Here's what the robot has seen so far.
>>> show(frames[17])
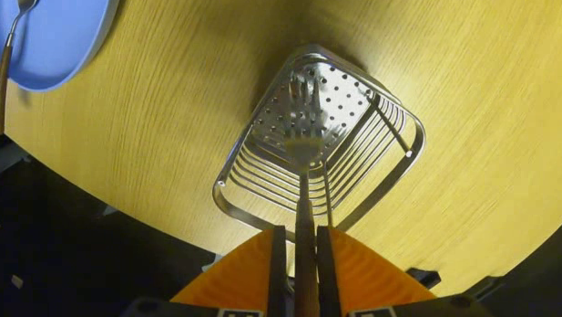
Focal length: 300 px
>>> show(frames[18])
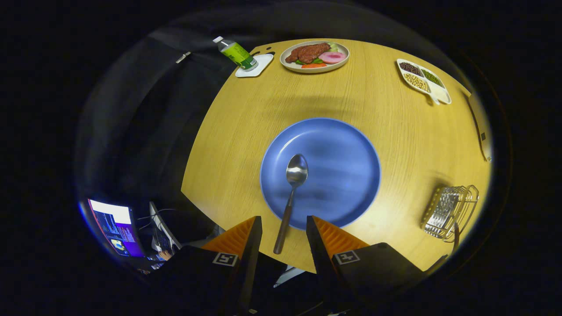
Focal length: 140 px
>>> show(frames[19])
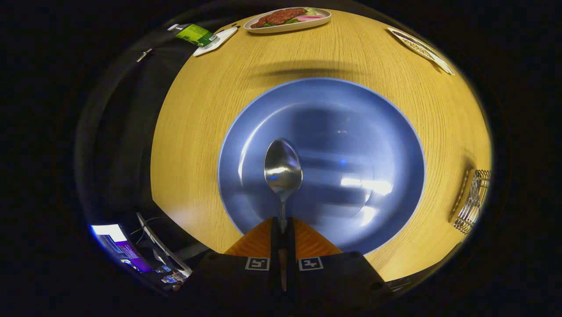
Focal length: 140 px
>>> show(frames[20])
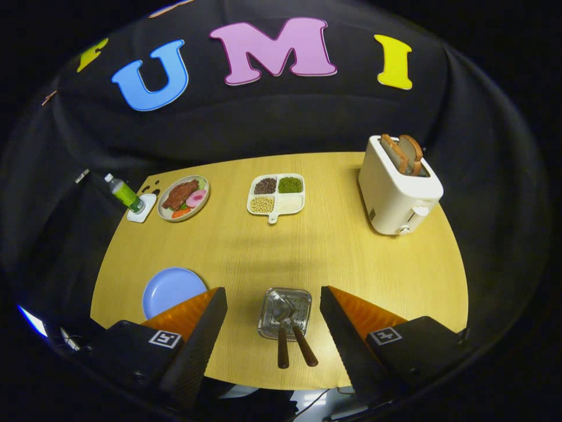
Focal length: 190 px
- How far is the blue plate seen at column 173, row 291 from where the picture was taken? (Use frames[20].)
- 375mm.
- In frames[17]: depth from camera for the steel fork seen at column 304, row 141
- 228mm.
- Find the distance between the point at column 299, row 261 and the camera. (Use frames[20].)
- 393mm.
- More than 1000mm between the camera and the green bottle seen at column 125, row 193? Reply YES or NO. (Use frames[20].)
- NO.
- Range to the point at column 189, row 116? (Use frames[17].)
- 234mm.
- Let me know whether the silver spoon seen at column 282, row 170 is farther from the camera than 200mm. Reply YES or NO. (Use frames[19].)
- NO.
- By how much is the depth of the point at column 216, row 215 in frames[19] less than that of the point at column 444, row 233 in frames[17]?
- 82mm.
